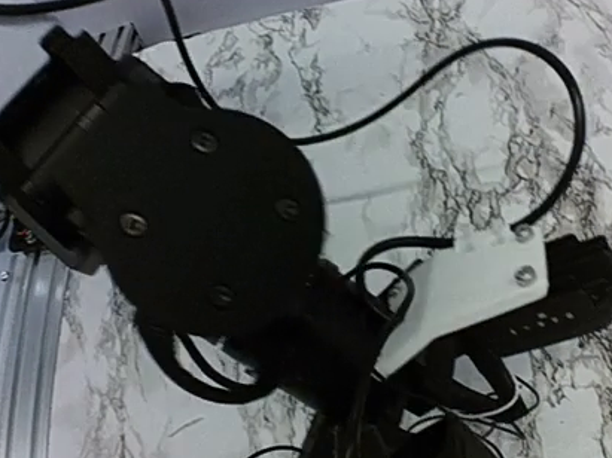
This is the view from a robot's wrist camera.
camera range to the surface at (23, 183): 0.170 metres
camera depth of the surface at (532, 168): 0.352 metres
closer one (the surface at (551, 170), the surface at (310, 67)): the surface at (551, 170)
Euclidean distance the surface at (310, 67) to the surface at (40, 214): 0.338 metres
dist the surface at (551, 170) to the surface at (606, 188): 0.044 metres
